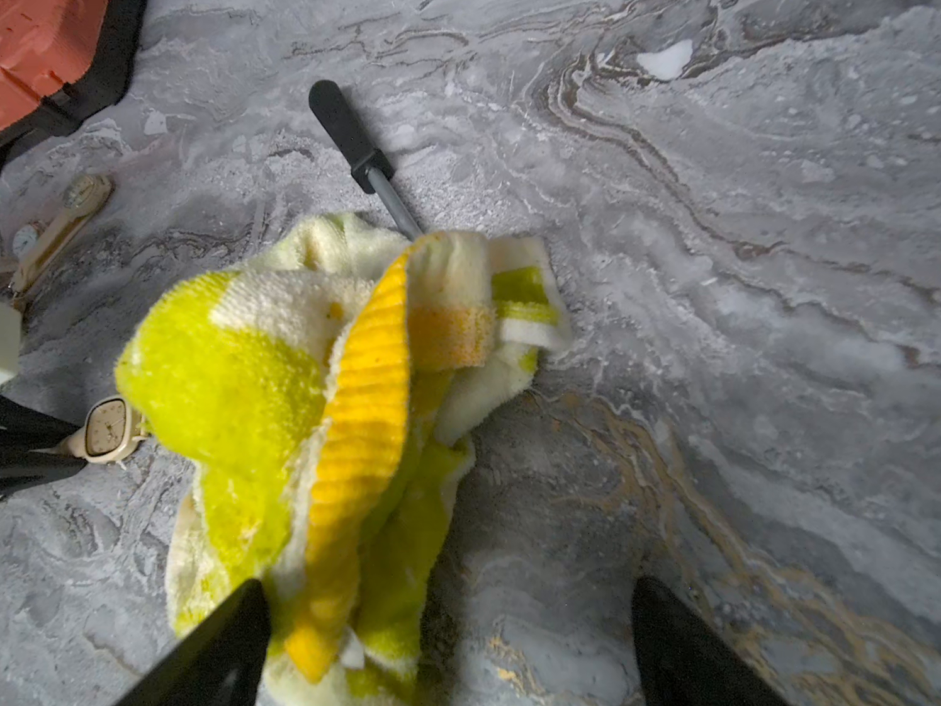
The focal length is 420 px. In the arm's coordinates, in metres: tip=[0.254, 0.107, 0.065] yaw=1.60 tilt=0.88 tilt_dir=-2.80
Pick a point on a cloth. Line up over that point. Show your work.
Cloth: at (317, 368)
Going straight down, the gripper lands at: (513, 582)
Error right in the image ≈ -0.036 m
Error up in the image ≈ 0.053 m
Image right, in the arm's axes = (cos(yaw), sin(yaw)) = (cos(1.60), sin(1.60)) = (-0.029, 1.000)
Image up, in the arm's axes = (-sin(yaw), cos(yaw)) = (-1.000, -0.029)
Move = error right × image right + error up × image up = -0.036 × (-0.029, 1.000) + 0.053 × (-1.000, -0.029) = (-0.052, -0.038) m
New position = tip + move = (0.254, 0.107) + (-0.052, -0.038) = (0.202, 0.069) m
Distance to move = √((-0.052)² + (-0.038)²) = 0.064 m
Lined up to begin with (within 0.02 m)? 0.064 ≥ 0.02, so no
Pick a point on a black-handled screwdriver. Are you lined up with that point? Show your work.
Black-handled screwdriver: at (372, 172)
Going straight down, the gripper lands at: (513, 582)
Error right in the image ≈ -0.061 m
Error up in the image ≈ 0.174 m
Image right, in the arm's axes = (cos(yaw), sin(yaw)) = (cos(1.60), sin(1.60)) = (-0.029, 1.000)
Image up, in the arm's axes = (-sin(yaw), cos(yaw)) = (-1.000, -0.029)
Move = error right × image right + error up × image up = -0.061 × (-0.029, 1.000) + 0.174 × (-1.000, -0.029) = (-0.172, -0.066) m
New position = tip + move = (0.254, 0.107) + (-0.172, -0.066) = (0.082, 0.041) m
Distance to move = √((-0.172)² + (-0.066)²) = 0.184 m
Lined up (within 0.02 m)? 0.184 ≥ 0.02, so no
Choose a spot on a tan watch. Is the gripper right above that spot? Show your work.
Tan watch: at (112, 434)
Going straight down, the gripper lands at: (513, 582)
Error right in the image ≈ -0.222 m
Error up in the image ≈ 0.062 m
Image right, in the arm's axes = (cos(yaw), sin(yaw)) = (cos(1.60), sin(1.60)) = (-0.029, 1.000)
Image up, in the arm's axes = (-sin(yaw), cos(yaw)) = (-1.000, -0.029)
Move = error right × image right + error up × image up = -0.222 × (-0.029, 1.000) + 0.062 × (-1.000, -0.029) = (-0.056, -0.224) m
New position = tip + move = (0.254, 0.107) + (-0.056, -0.224) = (0.198, -0.117) m
Distance to move = √((-0.056)² + (-0.224)²) = 0.231 m
Lined up (within 0.02 m)? 0.231 ≥ 0.02, so no
